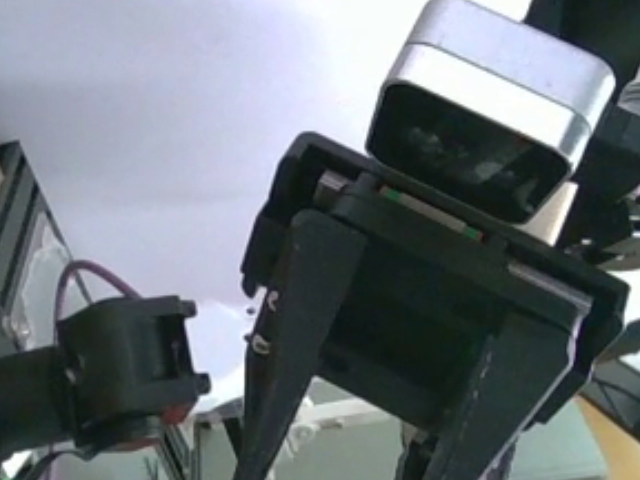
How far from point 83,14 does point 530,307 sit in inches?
23.41

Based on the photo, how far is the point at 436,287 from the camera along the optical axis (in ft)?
0.760

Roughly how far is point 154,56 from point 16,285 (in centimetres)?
23.1

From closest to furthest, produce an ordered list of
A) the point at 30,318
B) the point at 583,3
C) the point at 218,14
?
the point at 583,3
the point at 30,318
the point at 218,14

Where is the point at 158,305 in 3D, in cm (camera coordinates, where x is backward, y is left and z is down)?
(-52.1, 9.8, 4.0)

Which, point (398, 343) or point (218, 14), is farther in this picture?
point (218, 14)

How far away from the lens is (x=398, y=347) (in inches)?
9.57

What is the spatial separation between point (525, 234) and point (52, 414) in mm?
362

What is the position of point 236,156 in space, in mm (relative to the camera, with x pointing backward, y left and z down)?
(-826, 79, -77)

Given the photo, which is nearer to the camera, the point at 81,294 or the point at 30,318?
the point at 30,318

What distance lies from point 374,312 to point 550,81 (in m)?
0.084

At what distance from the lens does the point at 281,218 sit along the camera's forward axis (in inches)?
10.02

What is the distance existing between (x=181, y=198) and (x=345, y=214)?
629 mm

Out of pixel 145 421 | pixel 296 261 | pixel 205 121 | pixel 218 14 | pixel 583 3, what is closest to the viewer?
pixel 296 261

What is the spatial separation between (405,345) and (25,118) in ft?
2.005

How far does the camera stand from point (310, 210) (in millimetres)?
232

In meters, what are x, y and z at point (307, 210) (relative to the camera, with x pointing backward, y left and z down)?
(-0.232, 0.004, -0.008)

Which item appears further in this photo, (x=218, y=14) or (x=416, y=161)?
(x=218, y=14)

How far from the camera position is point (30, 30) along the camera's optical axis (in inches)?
28.50

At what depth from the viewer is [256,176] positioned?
84.2 cm

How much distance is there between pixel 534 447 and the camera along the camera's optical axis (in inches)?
153.22

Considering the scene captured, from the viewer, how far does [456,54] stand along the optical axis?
18.8 centimetres

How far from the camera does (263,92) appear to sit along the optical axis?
793mm
